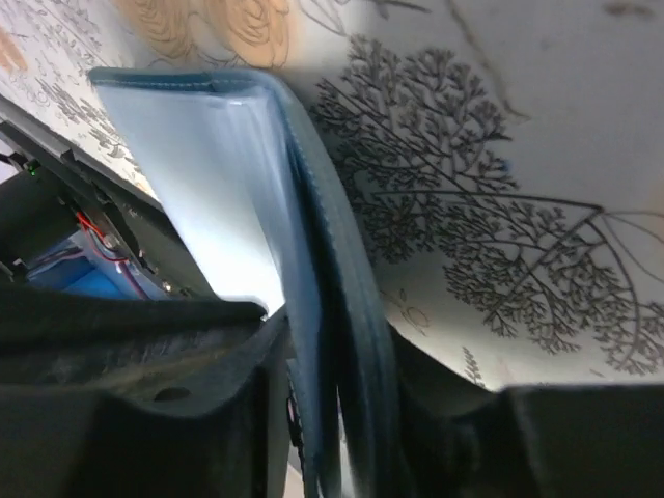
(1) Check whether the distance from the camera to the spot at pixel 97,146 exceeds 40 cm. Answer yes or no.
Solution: no
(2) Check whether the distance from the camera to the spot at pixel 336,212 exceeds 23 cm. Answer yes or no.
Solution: no
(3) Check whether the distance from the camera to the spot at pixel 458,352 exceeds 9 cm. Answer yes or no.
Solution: yes
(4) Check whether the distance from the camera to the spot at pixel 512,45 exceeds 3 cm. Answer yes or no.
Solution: yes
